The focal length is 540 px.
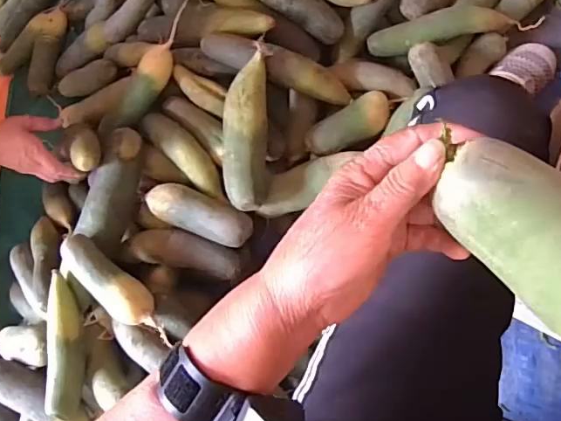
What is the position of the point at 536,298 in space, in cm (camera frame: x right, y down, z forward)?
(12.5, 4.4, 24.2)

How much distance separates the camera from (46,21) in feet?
3.150

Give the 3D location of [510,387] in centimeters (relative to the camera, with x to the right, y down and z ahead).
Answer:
(33.2, 26.6, 71.3)

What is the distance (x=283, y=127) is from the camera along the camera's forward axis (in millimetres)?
793

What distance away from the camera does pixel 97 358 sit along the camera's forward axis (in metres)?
0.710

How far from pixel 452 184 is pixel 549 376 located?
0.591 meters

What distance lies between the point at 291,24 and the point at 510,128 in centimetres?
52.5

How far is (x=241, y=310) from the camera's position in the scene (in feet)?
0.940

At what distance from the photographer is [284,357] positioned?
0.968 ft

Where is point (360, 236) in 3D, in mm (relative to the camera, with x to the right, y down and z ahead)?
(40, 13, 263)

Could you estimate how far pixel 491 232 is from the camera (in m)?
0.245

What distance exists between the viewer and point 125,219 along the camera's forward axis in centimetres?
76.8

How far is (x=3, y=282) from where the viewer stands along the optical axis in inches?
37.19

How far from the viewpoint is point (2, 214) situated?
0.973 metres
